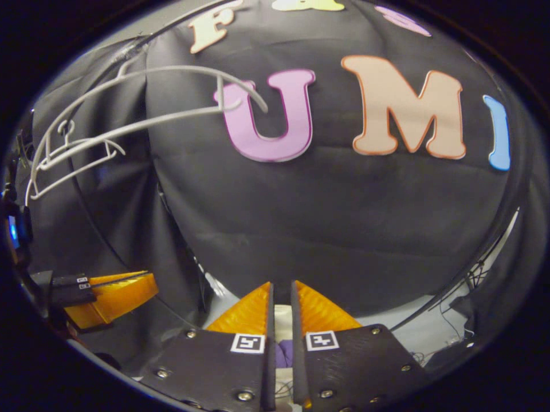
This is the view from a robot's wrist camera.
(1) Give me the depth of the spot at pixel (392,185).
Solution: 39.7 cm or so.
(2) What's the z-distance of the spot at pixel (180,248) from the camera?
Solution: Estimated at 68.2 cm.
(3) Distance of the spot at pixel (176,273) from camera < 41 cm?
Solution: No
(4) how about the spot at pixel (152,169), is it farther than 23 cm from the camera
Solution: Yes
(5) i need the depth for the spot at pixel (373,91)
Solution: Estimated at 27.2 cm.
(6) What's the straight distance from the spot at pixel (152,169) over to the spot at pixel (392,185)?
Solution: The distance is about 78.6 cm.
